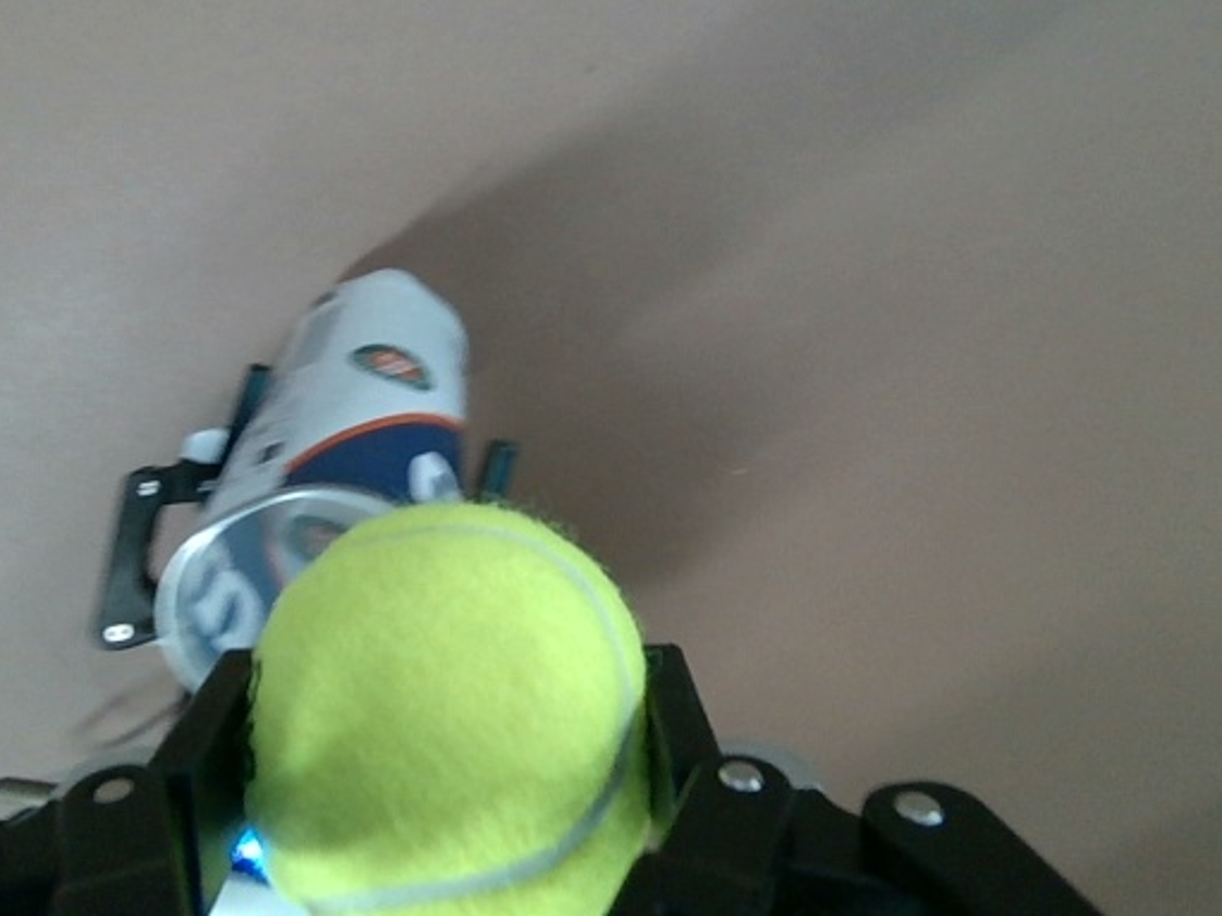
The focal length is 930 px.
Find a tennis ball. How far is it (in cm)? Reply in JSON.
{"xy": [450, 678], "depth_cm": 13.1}
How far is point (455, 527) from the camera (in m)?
0.149
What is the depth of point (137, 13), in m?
0.382
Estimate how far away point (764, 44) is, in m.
0.382
